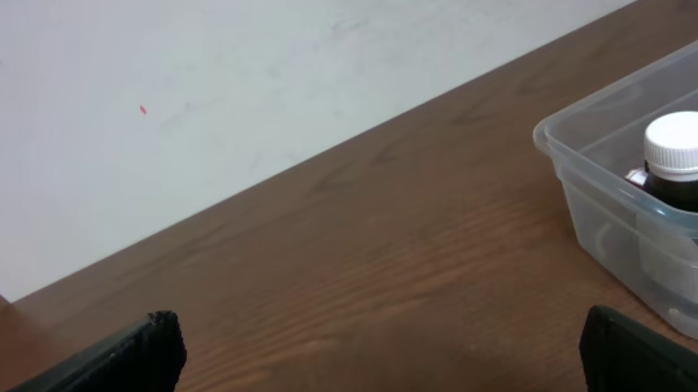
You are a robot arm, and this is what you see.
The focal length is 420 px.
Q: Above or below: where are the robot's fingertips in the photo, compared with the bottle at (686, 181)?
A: Below.
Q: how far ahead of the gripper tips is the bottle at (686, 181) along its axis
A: 108 mm.
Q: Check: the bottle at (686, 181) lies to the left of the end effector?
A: No.
